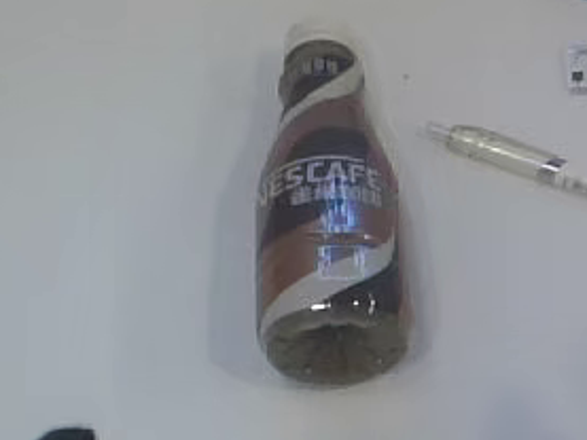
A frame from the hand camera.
1. How far apart are the coffee bottle @ 331,223 and pixel 352,153 in real space, point to point, in centimeters?
About 3.6 centimeters.
2. Depth to the coffee bottle @ 331,223, please. I need it in centimeters.
That's 37.4 centimeters.
3. How far away from the viewer does pixel 170,333 sit, in centimeters?
Estimated at 42.0 centimeters.
4. dist pixel 170,333 to pixel 268,316, in centimeters?
It comes to 6.8 centimeters.
5. Determine the distance from pixel 193,362 to pixel 450,398. I need it in centimeters.
Straight line: 10.1 centimeters.
6. please estimate depth for pixel 268,316
I need it in centimeters.
36.7 centimeters from the camera.
